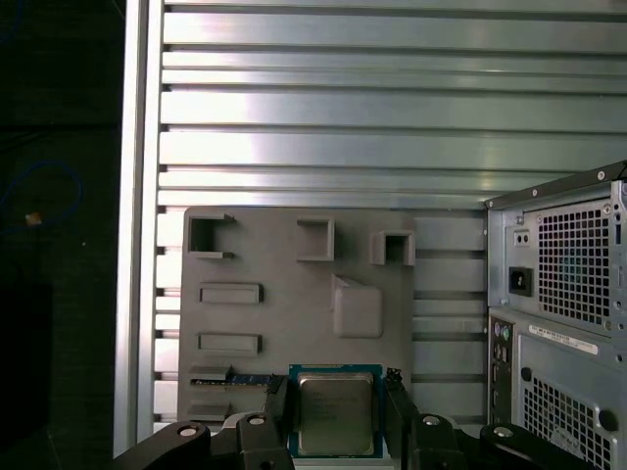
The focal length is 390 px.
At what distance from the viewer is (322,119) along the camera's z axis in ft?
1.239

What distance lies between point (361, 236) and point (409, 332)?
0.101 metres

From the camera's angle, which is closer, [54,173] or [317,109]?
[317,109]

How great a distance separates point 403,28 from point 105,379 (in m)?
1.265

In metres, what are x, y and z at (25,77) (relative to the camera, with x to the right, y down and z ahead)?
(-0.917, -0.516, 1.221)

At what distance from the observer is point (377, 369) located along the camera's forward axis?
0.149 metres

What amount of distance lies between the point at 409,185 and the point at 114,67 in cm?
122.4

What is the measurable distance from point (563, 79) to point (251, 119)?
31.3 cm

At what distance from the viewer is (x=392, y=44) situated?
1.247ft

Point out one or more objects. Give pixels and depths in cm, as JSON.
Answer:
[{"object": "grey moulded tray", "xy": [285, 323], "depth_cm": 36.3}, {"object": "cpu", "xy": [335, 416], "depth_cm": 14.2}]

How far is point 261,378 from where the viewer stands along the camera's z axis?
13.90 inches

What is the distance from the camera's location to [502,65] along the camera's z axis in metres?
0.381

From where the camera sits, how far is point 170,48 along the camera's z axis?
1.247ft

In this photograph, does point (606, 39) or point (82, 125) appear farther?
point (82, 125)

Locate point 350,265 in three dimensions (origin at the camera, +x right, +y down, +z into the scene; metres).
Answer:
(0.034, 0.025, 0.366)

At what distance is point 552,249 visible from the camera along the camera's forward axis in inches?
11.44

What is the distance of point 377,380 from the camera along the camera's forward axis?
14.7 cm

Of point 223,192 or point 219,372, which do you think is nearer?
point 219,372
